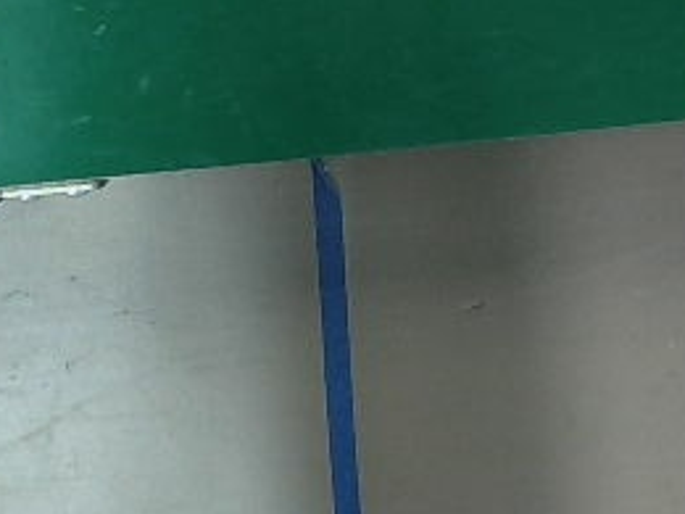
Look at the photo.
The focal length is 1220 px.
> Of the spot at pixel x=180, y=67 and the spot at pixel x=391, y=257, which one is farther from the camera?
The spot at pixel x=391, y=257
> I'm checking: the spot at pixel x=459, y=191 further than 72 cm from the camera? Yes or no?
No
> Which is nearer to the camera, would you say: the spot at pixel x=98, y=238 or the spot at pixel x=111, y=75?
The spot at pixel x=111, y=75
